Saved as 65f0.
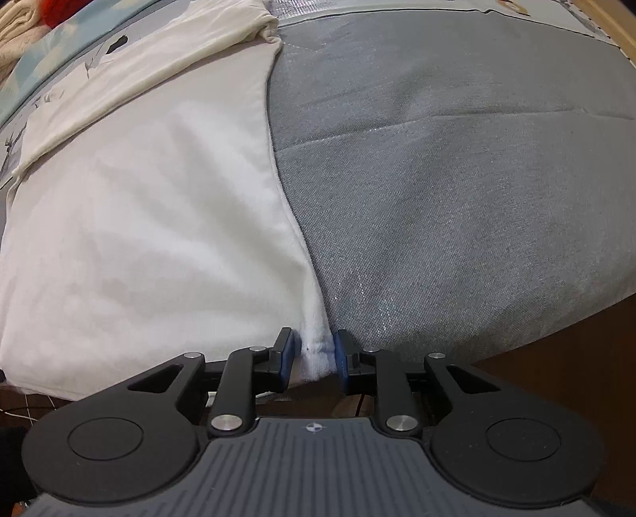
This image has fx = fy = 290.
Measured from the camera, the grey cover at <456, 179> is 181 mm away.
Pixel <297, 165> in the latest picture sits 202 mm from the camera.
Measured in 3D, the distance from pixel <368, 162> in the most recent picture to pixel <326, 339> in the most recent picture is 122 mm.
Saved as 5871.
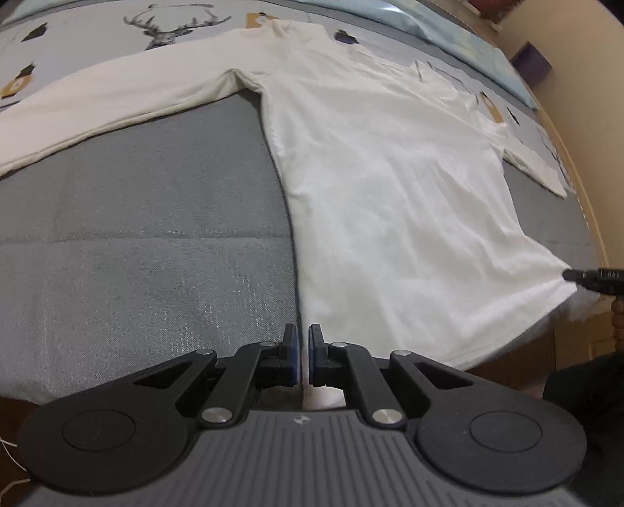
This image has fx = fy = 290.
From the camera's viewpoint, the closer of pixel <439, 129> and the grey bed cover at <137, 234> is the grey bed cover at <137, 234>.
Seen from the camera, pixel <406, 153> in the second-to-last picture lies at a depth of 192 mm.
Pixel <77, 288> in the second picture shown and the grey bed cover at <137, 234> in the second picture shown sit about 67 mm from each other.
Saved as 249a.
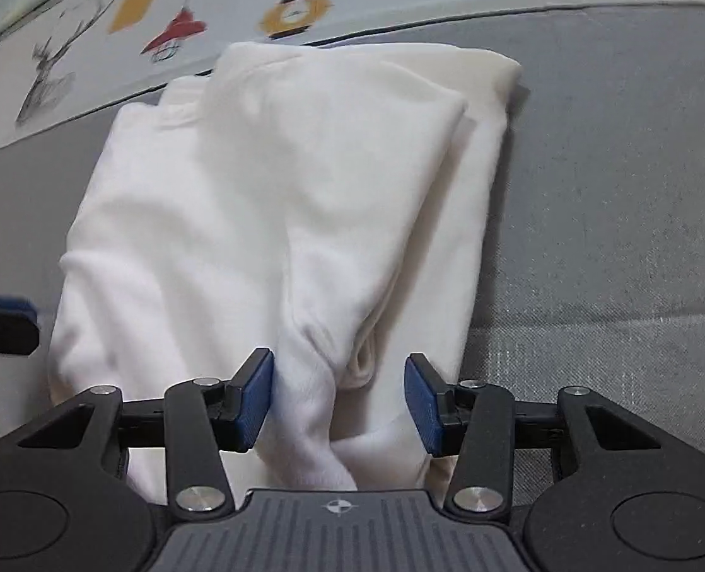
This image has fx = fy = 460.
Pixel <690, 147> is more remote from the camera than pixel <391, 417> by 39 mm.
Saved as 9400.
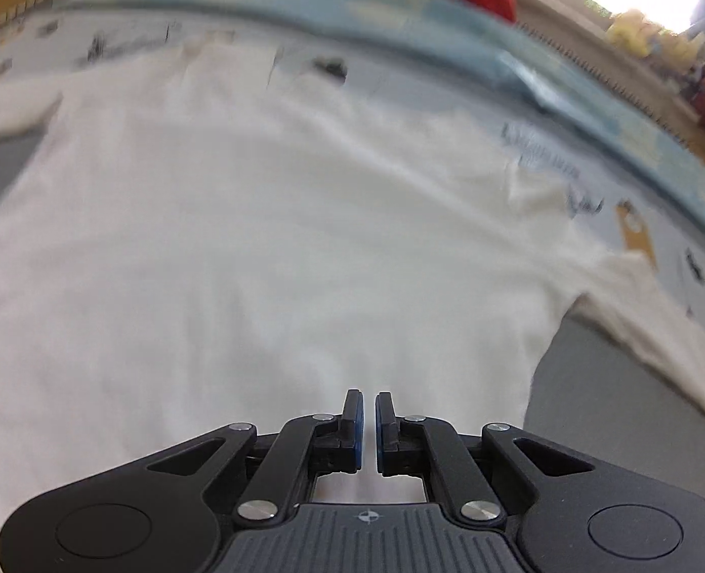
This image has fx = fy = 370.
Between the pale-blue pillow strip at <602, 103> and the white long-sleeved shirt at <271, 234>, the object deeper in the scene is the pale-blue pillow strip.
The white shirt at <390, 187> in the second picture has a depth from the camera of 302 mm.
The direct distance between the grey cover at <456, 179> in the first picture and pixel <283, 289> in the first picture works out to 137 mm.
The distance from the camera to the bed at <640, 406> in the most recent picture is 236 mm.
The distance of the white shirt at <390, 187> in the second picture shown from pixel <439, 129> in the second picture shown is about 195 mm.
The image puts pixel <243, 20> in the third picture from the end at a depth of 343 mm.
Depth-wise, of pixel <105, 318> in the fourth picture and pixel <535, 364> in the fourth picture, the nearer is pixel <105, 318> in the fourth picture.
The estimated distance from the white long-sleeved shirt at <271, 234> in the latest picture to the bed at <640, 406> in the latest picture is 319 mm.
